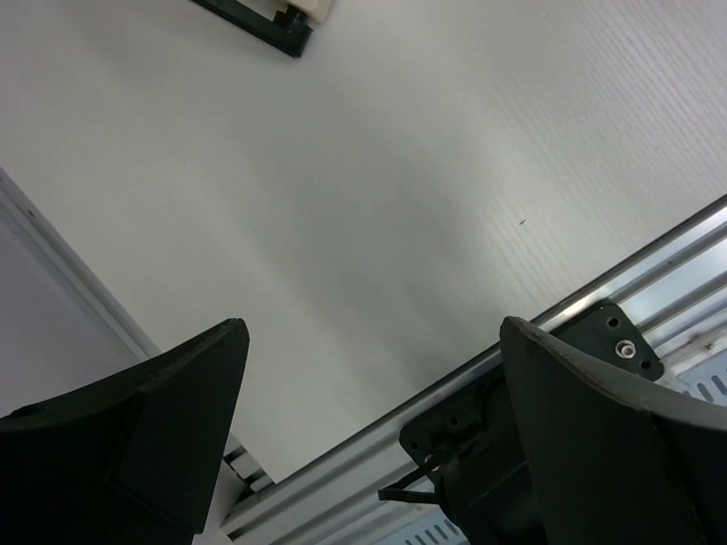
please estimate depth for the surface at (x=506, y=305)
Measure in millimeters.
334 mm

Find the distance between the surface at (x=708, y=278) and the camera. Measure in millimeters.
298 mm

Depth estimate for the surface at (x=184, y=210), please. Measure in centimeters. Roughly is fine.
36 cm

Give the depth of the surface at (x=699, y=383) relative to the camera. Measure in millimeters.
313 mm

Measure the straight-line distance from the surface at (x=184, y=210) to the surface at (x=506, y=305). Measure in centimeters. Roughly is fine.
27 cm

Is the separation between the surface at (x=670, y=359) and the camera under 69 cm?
Yes

